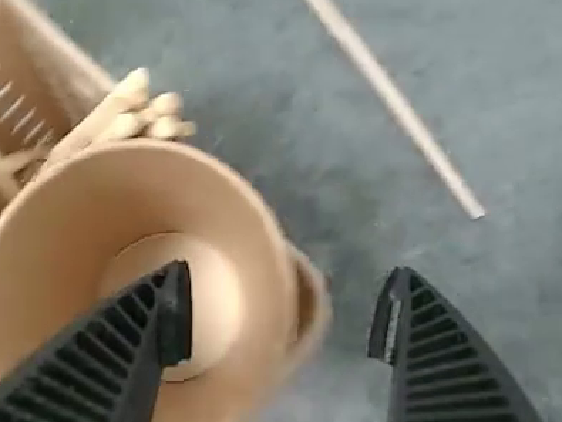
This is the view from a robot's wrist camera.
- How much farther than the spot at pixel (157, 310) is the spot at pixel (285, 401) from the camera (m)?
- 0.203 metres.
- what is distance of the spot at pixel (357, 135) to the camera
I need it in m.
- 0.351 metres.
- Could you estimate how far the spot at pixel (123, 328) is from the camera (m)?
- 0.113 metres.
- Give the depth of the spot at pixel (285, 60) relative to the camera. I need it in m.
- 0.358 metres.
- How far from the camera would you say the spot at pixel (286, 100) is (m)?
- 0.353 metres.
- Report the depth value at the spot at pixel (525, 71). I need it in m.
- 0.365 metres.
